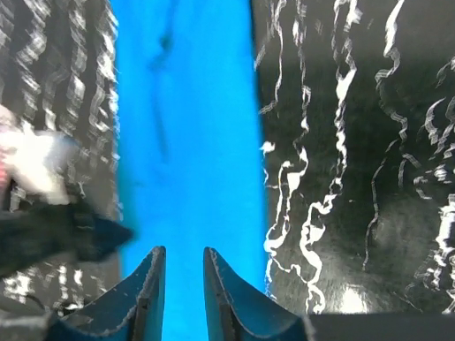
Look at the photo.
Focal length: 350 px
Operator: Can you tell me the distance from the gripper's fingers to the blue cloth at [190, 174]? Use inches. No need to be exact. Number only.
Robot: 11
